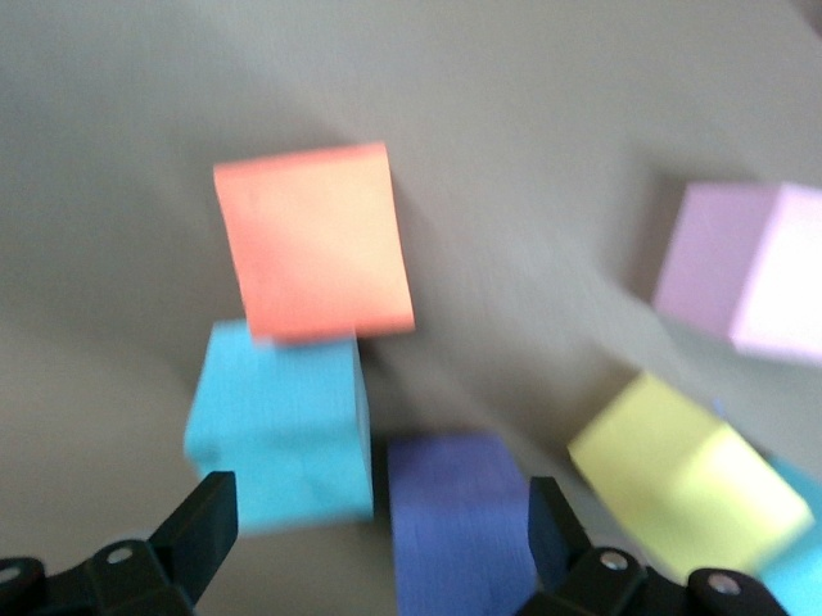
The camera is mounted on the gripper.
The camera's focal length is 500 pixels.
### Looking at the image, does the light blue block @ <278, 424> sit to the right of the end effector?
No

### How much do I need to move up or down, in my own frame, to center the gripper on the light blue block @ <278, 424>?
0.02m up

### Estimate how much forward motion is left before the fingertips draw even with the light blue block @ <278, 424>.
~0.02m

